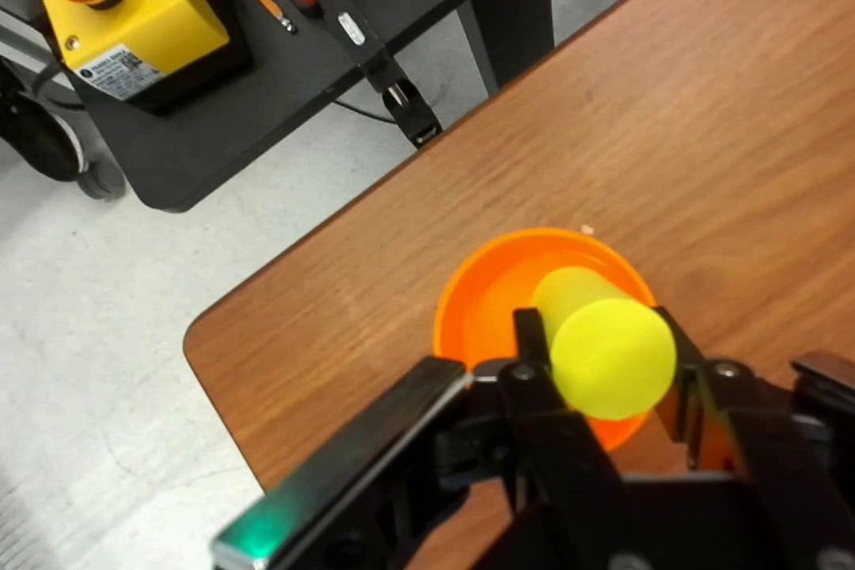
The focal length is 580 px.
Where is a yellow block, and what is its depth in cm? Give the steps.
Location: (611, 343)
Opposite edges: (550, 355), (666, 323)
Size in pixels = √((666 - 550)² + (355 - 323)²) = 120 px
True size ≈ 2.8 cm
Distance from the camera = focal length × true size / size in pixels = 580 × 2.8 / 120 = 13.5 cm
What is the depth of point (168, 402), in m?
1.07
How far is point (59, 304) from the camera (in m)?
1.11
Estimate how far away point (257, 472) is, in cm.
26.9
